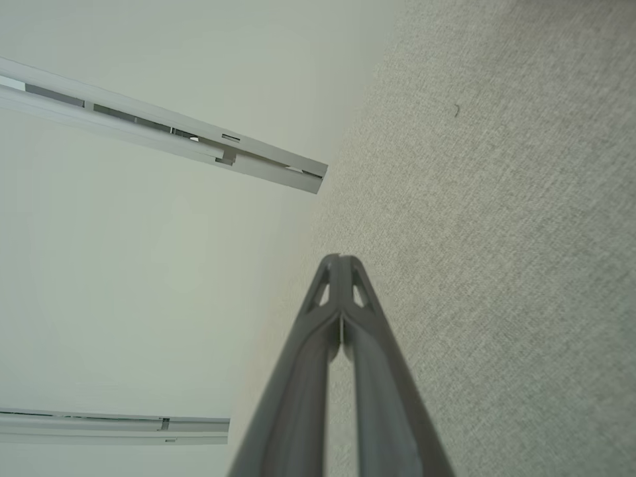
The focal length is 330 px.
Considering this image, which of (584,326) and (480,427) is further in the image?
(480,427)

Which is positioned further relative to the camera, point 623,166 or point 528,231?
point 528,231

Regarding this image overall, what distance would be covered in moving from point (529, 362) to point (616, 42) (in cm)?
13.8

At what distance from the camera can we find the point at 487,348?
0.496ft

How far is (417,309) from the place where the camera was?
20.2 cm

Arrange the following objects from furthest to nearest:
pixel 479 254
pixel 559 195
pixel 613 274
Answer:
1. pixel 479 254
2. pixel 559 195
3. pixel 613 274

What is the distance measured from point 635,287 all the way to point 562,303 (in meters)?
0.03

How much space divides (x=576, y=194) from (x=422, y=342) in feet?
0.36

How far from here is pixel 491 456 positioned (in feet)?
0.46

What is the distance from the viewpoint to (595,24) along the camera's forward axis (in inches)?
5.30

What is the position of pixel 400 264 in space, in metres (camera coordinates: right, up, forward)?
(0.058, -0.018, 0.229)

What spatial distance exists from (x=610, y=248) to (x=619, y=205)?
0.02 m

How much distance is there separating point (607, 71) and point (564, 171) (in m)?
0.04

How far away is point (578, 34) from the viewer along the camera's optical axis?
142mm

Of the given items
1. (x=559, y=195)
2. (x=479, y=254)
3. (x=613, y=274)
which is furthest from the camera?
(x=479, y=254)

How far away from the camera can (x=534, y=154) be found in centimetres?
15.0

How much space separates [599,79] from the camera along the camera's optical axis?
0.13 meters

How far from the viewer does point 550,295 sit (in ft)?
0.42

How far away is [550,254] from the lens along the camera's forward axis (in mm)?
133

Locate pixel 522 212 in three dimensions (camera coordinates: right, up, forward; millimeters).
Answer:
(96, 12, 149)

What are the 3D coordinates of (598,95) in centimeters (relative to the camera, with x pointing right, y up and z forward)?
(11.6, 5.9, 12.7)

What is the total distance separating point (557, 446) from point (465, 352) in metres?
0.05
